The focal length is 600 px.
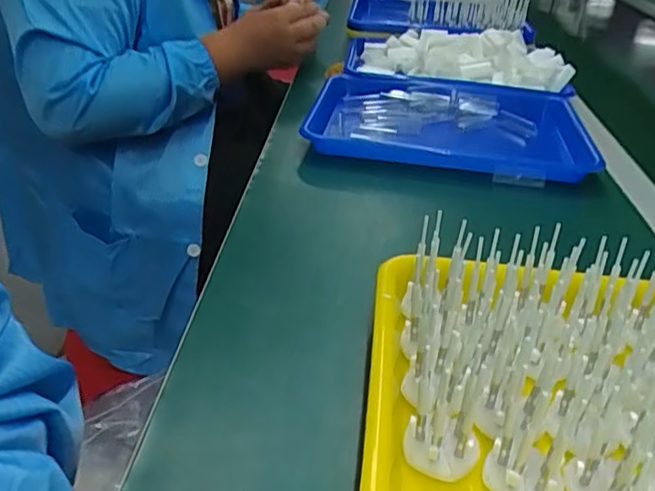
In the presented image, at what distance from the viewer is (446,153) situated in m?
0.639

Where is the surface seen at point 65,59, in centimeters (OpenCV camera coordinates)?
(-34.5, -24.5, 78.6)

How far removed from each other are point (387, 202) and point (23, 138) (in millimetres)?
648

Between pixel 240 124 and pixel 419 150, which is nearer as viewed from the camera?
pixel 419 150

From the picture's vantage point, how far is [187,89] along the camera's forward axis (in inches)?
34.01

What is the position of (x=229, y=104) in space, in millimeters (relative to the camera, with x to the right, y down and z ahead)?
(-189, -272, 1149)

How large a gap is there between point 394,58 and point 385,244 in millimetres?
556

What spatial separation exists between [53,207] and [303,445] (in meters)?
0.795

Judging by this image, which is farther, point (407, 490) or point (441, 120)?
point (441, 120)

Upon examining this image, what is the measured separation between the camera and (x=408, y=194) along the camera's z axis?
626mm

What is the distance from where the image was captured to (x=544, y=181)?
2.137 feet

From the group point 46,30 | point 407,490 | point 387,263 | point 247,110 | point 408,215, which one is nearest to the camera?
point 407,490

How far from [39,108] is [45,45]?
0.088 meters

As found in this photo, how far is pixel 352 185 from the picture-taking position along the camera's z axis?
65.2cm

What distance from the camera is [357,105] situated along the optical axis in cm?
80.2

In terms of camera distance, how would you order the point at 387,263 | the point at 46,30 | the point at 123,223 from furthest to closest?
the point at 123,223, the point at 46,30, the point at 387,263

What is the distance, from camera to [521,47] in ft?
3.201

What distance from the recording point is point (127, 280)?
0.985 meters

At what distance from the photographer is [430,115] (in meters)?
0.779

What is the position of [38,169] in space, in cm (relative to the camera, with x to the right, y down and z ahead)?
(-46.7, -12.4, 96.7)

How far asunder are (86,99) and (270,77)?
385mm

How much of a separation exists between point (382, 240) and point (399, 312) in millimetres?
134

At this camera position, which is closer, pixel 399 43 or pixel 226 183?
pixel 399 43
